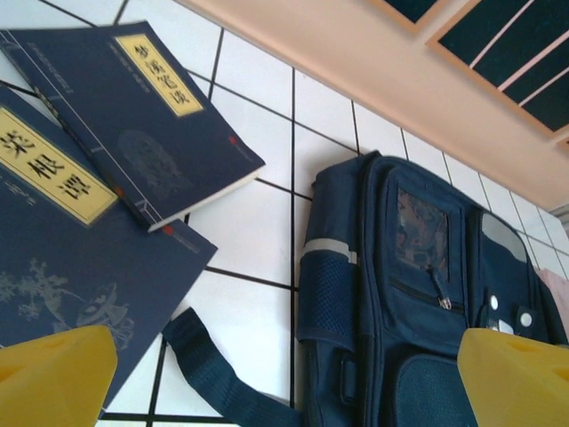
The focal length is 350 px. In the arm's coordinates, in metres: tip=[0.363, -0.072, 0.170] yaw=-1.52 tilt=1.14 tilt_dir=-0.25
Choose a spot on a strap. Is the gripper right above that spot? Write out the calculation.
Strap: at (208, 373)
Where the gripper would land: (139, 399)
Error right in the picture ~ 0.033 m
Error up in the picture ~ 0.014 m
Picture right, in the arm's axes = (cos(yaw), sin(yaw)) = (cos(-1.52), sin(-1.52)) = (0.051, -0.999)
Picture up, in the arm's axes = (-sin(yaw), cos(yaw)) = (0.999, 0.051)
Move = error right * picture right + error up * picture up = 0.033 * (0.051, -0.999) + 0.014 * (0.999, 0.051) = (0.016, -0.032) m
Goal = tip + move = (0.363, -0.072) + (0.016, -0.032) = (0.379, -0.104) m
Length of the move = sqrt(0.016**2 + (-0.032)**2) = 0.036 m
Lined up (within 0.02 m)? 0.036 >= 0.02, so no
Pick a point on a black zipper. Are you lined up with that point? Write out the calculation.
Black zipper: at (433, 302)
Where the gripper would land: (139, 399)
Error right in the picture ~ 0.230 m
Error up in the picture ~ 0.088 m
Picture right, in the arm's axes = (cos(yaw), sin(yaw)) = (cos(-1.52), sin(-1.52)) = (0.051, -0.999)
Picture up, in the arm's axes = (-sin(yaw), cos(yaw)) = (0.999, 0.051)
Move = error right * picture right + error up * picture up = 0.230 * (0.051, -0.999) + 0.088 * (0.999, 0.051) = (0.100, -0.225) m
Goal = tip + move = (0.363, -0.072) + (0.100, -0.225) = (0.463, -0.297) m
Length of the move = sqrt(0.100**2 + (-0.225)**2) = 0.246 m
Lined up (within 0.02 m)? 0.246 >= 0.02, so no
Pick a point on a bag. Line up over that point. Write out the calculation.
Bag: at (407, 264)
Where the gripper would land: (139, 399)
Error right in the picture ~ 0.199 m
Error up in the picture ~ 0.118 m
Picture right, in the arm's axes = (cos(yaw), sin(yaw)) = (cos(-1.52), sin(-1.52)) = (0.051, -0.999)
Picture up, in the arm's axes = (-sin(yaw), cos(yaw)) = (0.999, 0.051)
Move = error right * picture right + error up * picture up = 0.199 * (0.051, -0.999) + 0.118 * (0.999, 0.051) = (0.128, -0.193) m
Goal = tip + move = (0.363, -0.072) + (0.128, -0.193) = (0.491, -0.265) m
Length of the move = sqrt(0.128**2 + (-0.193)**2) = 0.232 m
Lined up to begin with (within 0.02 m)? 0.232 >= 0.02, so no
